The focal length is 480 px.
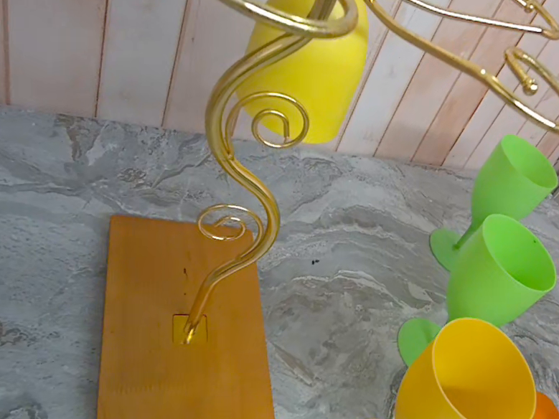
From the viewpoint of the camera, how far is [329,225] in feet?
1.861

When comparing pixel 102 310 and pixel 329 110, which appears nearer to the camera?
pixel 329 110

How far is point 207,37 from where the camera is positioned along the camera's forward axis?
0.547 m

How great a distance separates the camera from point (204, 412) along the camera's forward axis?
0.380 meters

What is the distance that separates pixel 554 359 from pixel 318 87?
1.516 ft

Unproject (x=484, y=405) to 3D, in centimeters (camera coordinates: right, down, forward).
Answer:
(15.1, 13.9, 33.1)

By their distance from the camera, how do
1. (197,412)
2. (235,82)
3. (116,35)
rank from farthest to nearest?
(116,35)
(197,412)
(235,82)

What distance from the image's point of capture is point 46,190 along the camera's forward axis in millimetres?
492

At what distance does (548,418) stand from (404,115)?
417 mm

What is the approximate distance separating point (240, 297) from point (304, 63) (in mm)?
218

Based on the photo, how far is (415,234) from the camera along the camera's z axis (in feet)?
1.984

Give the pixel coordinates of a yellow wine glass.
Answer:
(307, 59)

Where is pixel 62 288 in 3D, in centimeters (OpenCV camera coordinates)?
(-15.7, 5.9, 43.7)

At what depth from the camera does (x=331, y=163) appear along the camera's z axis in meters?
0.639

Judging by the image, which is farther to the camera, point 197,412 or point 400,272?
point 400,272

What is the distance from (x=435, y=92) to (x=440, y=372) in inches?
16.53

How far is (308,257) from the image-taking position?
20.69 inches

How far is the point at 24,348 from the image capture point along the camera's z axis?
40.1cm
